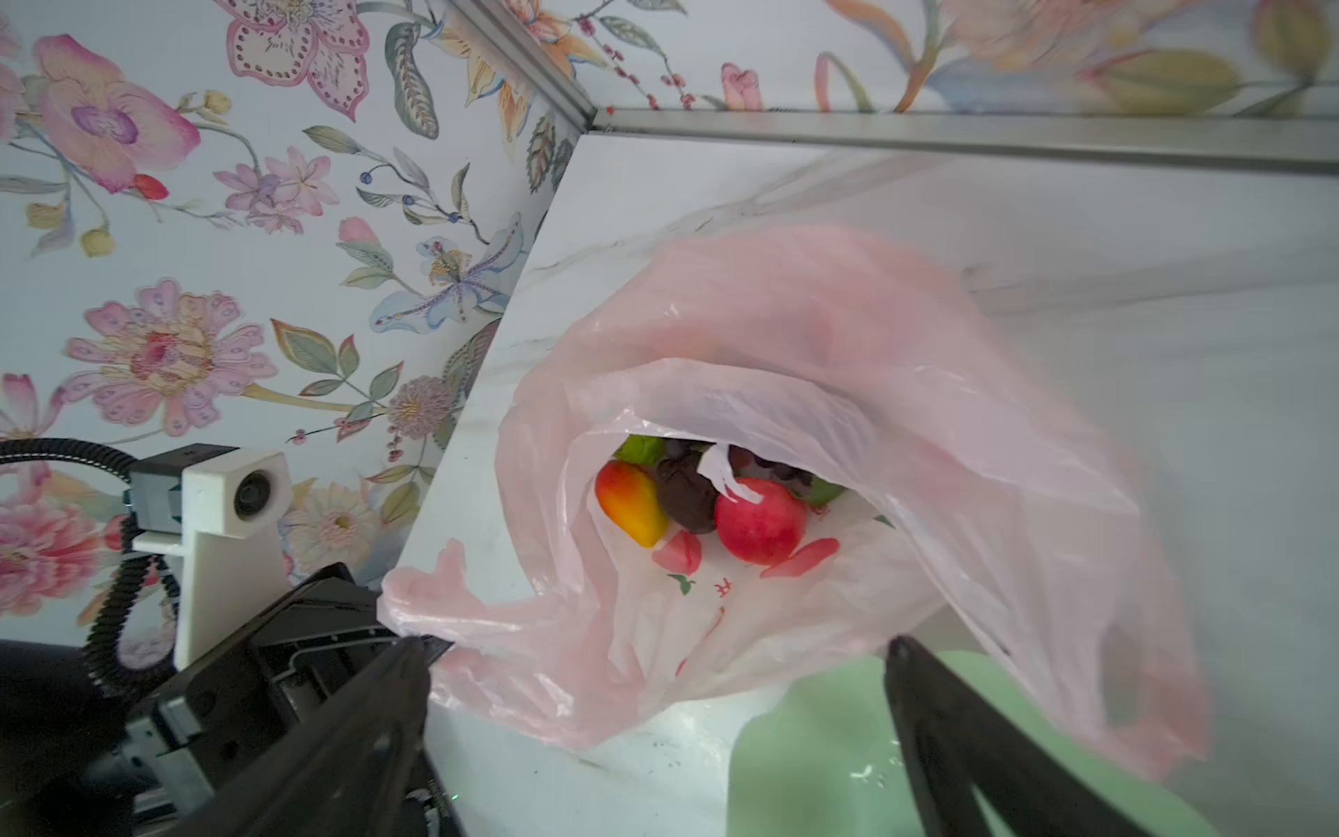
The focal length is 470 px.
If I drew a straight line from the orange-yellow mango located at column 630, row 503 to the pale green scalloped dish located at column 811, row 761, how long would it be? Reply in plain English.
Answer: I'd say 0.204 m.
Teleop here, how wide is the red apple so I can set the jaws? Reply in plain English.
Answer: It's about 0.061 m across.
Tell me how far into the scene the green fruit sits, measured from the camera. Reply in plain English.
Answer: Close to 0.406 m.
Checking: how far is the pale green scalloped dish from my camera right now? Reply in plain English.
Answer: 0.288 m from the camera.
